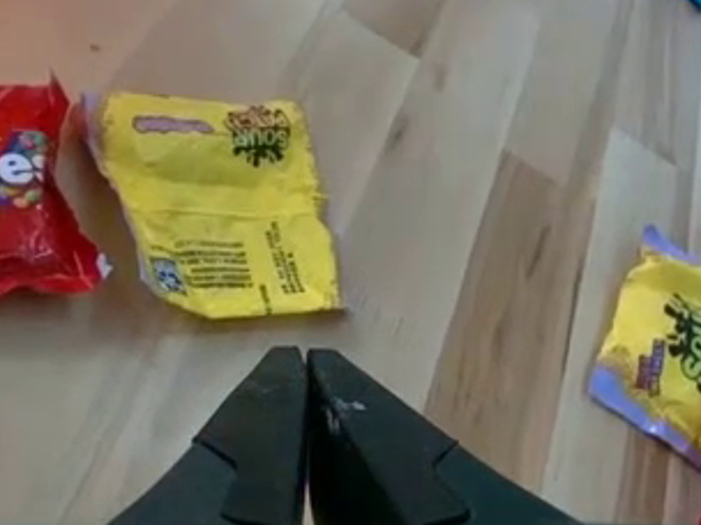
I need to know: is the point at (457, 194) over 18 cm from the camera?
yes
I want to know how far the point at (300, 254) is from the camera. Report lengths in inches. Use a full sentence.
In this image, the depth of the point at (300, 254) is roughly 9 in.
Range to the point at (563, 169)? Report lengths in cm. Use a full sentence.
The distance from the camera to the point at (563, 169) is 31 cm.
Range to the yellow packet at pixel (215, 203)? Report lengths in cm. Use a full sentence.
The camera sees the yellow packet at pixel (215, 203) at a depth of 22 cm.
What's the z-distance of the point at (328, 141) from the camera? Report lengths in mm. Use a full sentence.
The point at (328, 141) sits 263 mm from the camera.
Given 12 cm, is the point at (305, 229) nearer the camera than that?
no
